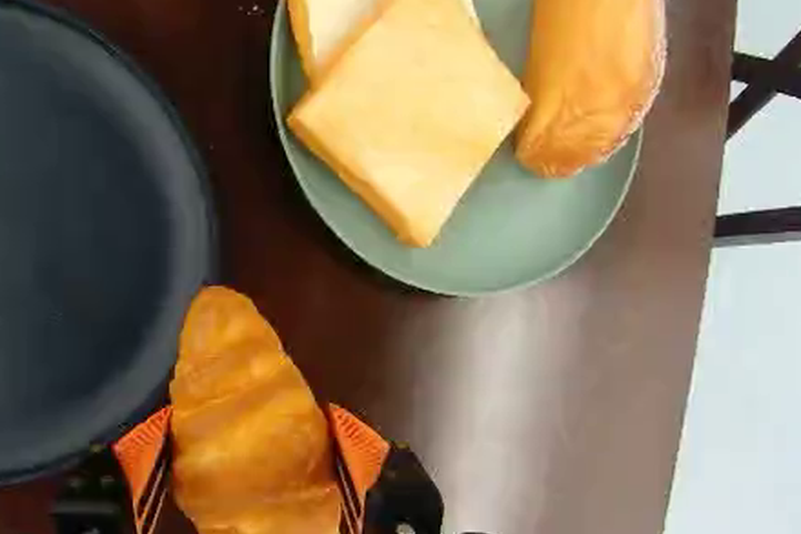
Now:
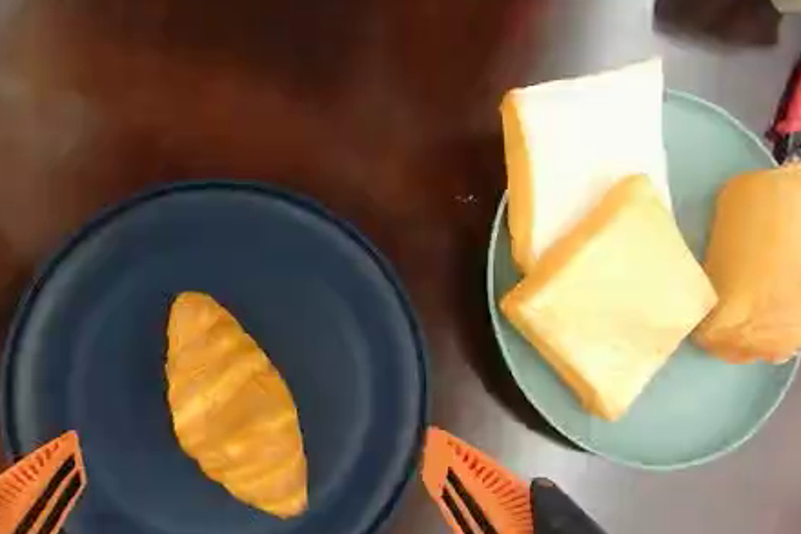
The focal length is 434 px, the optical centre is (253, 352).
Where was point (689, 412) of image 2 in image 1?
[516, 240]
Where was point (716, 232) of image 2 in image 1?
[534, 33]
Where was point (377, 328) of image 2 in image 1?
[152, 161]
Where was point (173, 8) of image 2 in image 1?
out of view
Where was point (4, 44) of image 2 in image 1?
out of view
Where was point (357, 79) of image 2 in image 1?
out of view
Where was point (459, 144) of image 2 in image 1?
out of view
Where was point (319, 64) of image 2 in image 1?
out of view
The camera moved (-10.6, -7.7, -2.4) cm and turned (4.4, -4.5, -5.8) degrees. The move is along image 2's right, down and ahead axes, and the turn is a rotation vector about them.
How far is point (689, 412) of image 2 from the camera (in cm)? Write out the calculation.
In image 1: (516, 240)
Lens distortion: too large to triangulate
Estimated depth: about 30.2 cm
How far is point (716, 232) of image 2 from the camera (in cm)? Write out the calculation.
In image 1: (534, 33)
Lens distortion: too large to triangulate
Estimated depth: about 29.6 cm
